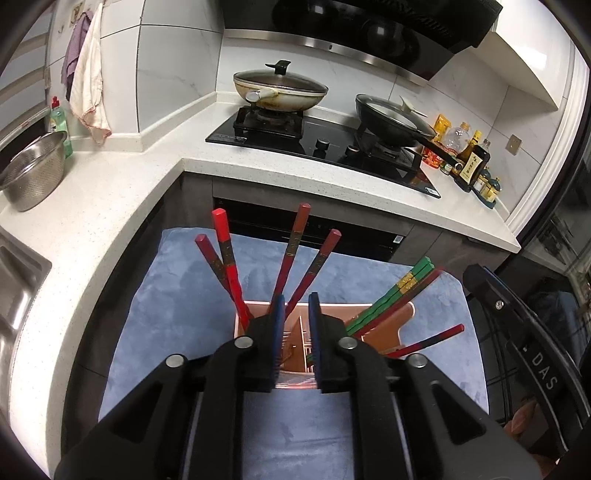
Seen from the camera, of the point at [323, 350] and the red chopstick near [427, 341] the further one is the red chopstick near [427, 341].
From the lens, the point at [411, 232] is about 653 millimeters away.
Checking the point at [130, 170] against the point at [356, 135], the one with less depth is the point at [130, 170].
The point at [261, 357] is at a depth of 74 millimeters.
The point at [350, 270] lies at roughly 434 millimeters from the camera.
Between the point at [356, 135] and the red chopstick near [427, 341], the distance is 857 millimeters.
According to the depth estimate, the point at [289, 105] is 605 millimeters from the camera.
